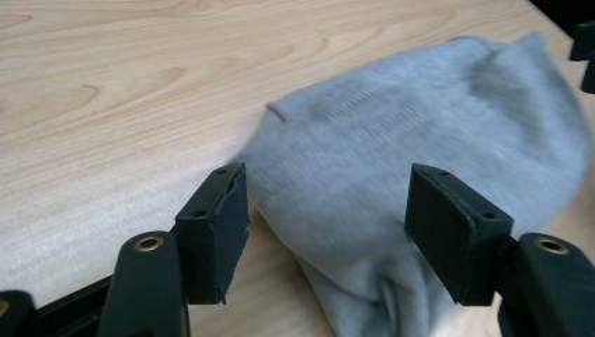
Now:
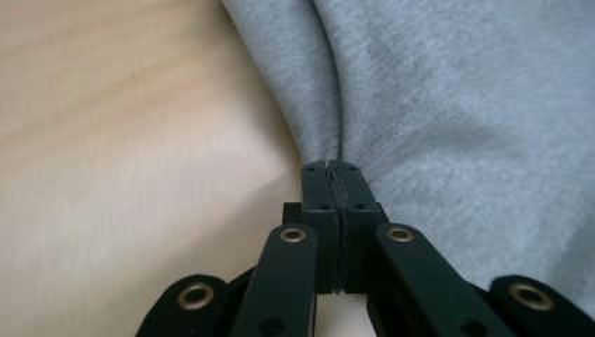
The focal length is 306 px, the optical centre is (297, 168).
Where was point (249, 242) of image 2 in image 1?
out of view
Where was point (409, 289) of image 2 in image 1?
on the gripper
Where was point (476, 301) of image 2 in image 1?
on the gripper
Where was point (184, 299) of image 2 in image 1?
on the gripper
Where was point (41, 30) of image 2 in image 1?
[108, 177]
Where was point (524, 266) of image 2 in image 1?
out of view
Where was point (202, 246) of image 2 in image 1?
out of view
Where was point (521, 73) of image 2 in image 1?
hidden
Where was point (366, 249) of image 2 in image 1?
on the gripper
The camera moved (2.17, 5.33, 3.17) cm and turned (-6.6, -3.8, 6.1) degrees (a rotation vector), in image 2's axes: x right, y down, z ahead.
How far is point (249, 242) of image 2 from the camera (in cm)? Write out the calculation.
In image 1: out of view, so can't triangulate
Depth ≈ 10.6 cm
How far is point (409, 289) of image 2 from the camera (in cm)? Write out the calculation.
In image 1: it moves with the camera, so can't triangulate
Depth ≈ 5.6 cm
